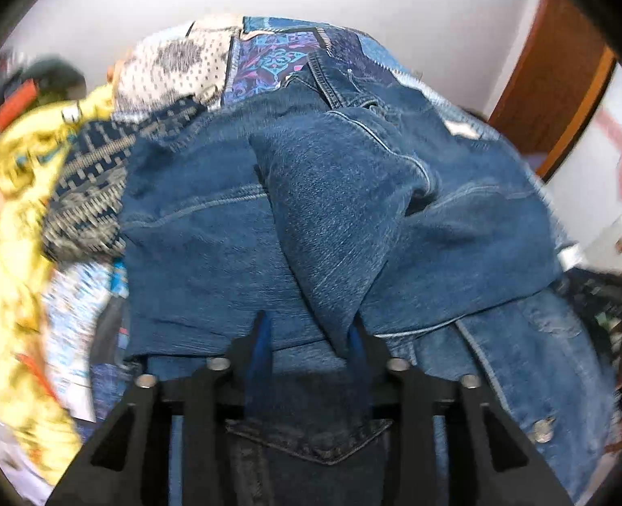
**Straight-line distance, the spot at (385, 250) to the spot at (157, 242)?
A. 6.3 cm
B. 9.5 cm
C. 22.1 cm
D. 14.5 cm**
D.

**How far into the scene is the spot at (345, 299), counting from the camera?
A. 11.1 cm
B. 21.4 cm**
A.

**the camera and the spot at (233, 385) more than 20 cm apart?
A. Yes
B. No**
B.

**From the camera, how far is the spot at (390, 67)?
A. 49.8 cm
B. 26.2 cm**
A.

